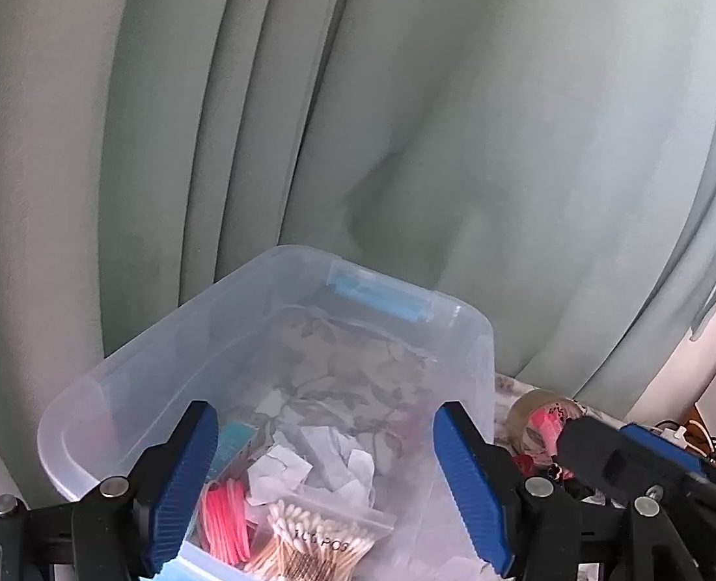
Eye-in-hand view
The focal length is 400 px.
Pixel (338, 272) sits 0.366 m from the camera.
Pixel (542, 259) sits 0.457 m from the camera.
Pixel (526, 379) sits 0.513 m from the camera.
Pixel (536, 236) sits 0.443 m from the camera.
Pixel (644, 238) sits 0.372 m from the camera.
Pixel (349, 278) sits 0.365 m from the camera.
